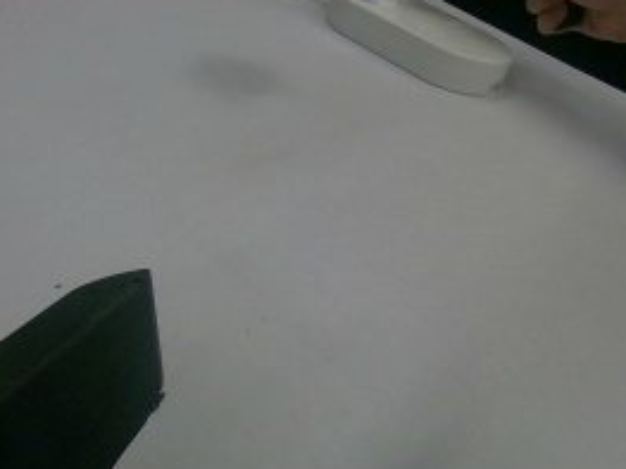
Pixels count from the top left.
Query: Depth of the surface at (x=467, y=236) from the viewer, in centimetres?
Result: It's roughly 27.2 centimetres from the lens.
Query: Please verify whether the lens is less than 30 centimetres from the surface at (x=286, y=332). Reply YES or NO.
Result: YES
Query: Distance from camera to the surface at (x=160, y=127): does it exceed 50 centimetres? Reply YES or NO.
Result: NO
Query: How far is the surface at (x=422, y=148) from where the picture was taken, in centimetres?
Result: Roughly 33.7 centimetres.
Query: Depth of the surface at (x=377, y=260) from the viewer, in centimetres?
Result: I'd say 24.2 centimetres.
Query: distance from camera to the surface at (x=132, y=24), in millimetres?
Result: I'd say 383 millimetres.
